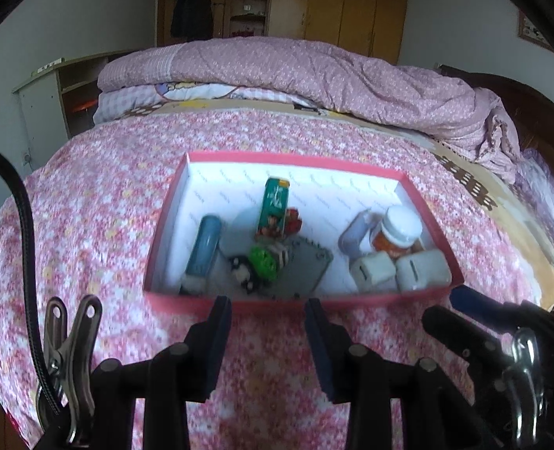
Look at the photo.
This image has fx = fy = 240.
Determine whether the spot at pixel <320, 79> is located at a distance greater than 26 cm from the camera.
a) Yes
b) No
a
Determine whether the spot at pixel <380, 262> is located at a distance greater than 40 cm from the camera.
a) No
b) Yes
a
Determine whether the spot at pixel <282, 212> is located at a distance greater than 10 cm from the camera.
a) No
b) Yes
b
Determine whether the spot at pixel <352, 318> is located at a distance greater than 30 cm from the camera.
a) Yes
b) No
b
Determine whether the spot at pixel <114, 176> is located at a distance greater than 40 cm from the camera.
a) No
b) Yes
a
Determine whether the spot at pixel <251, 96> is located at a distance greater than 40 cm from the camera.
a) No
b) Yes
b
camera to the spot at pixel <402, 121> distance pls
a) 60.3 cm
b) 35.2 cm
a
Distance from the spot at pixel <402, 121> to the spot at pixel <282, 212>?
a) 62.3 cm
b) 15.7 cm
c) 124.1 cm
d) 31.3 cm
a
